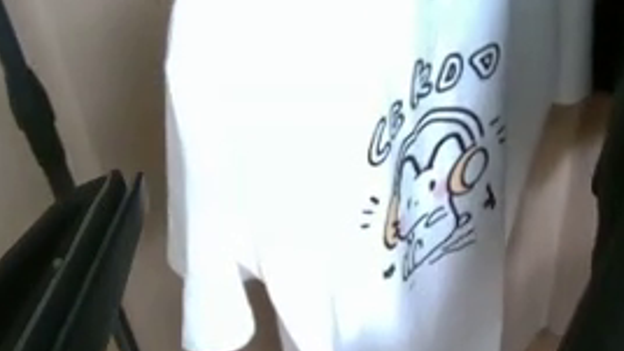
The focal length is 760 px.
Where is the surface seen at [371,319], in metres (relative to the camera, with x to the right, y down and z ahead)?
(0.058, 0.139, 0.728)

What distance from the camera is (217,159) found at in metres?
0.451

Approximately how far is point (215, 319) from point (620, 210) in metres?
0.280

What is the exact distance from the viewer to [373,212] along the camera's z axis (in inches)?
25.73

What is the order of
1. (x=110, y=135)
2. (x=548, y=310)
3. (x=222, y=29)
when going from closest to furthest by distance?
(x=222, y=29) → (x=110, y=135) → (x=548, y=310)

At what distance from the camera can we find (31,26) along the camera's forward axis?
886 millimetres

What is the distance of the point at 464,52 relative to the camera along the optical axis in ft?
2.159

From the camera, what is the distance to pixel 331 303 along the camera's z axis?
0.617 m

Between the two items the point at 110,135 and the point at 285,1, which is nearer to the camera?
the point at 285,1

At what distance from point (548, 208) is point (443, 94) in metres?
0.534

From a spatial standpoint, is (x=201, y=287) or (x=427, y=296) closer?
(x=201, y=287)

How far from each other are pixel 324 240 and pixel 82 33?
0.450 meters

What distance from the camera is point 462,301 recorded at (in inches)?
34.84

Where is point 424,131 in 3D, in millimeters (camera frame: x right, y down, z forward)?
(101, -39, 677)

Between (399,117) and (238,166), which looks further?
(399,117)

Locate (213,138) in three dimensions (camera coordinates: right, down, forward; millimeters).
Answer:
(-55, -21, 442)

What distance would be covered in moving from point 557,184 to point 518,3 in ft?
1.631

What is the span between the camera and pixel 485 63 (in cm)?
68.1

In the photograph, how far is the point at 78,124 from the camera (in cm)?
98.0

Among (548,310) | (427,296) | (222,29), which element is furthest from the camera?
(548,310)

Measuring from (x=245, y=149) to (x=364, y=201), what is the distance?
0.191 meters

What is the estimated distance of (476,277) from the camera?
2.850ft

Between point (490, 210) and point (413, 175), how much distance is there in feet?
0.473
